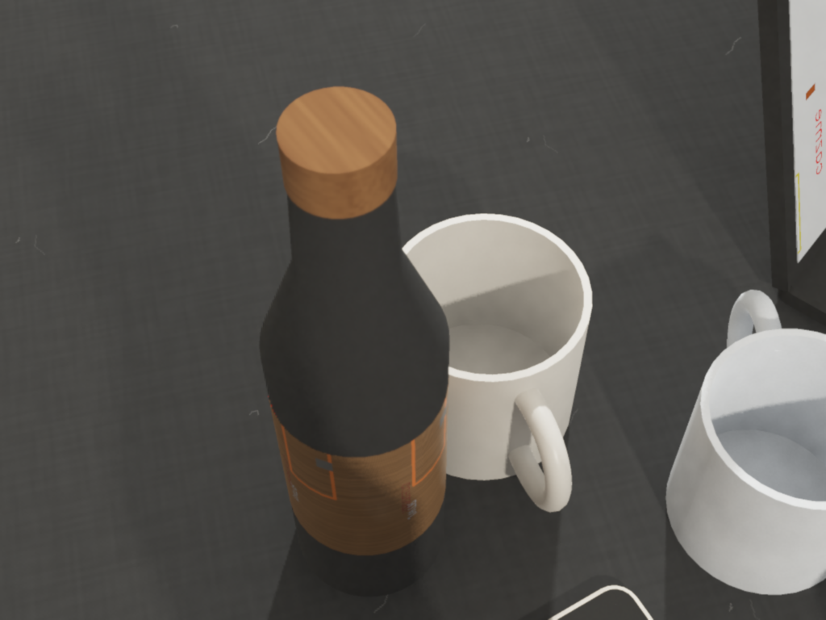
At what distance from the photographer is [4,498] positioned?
1.605 ft

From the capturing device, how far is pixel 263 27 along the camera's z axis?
0.658 meters

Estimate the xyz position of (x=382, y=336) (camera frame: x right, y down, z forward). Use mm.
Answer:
(-9, 8, 336)

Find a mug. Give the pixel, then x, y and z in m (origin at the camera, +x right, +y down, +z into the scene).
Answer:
(506, 328), at (0.042, 0.009, 0.532)

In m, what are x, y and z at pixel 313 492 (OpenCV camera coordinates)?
(-0.034, 0.062, 0.399)

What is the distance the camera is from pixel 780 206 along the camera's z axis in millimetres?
503

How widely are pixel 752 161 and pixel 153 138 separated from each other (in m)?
0.309

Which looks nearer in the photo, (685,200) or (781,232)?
(781,232)

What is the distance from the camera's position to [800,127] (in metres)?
0.486

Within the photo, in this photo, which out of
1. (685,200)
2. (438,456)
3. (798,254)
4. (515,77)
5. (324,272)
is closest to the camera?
(324,272)

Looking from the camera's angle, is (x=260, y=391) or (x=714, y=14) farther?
(x=714, y=14)

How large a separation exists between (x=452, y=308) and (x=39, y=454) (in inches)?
7.44

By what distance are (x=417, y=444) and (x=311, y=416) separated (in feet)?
0.136

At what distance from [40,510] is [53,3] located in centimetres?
32.3

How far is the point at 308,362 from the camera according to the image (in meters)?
0.342

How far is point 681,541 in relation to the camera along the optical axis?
0.473 meters

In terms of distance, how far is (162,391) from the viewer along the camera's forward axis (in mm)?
519

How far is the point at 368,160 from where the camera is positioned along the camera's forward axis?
0.939 feet
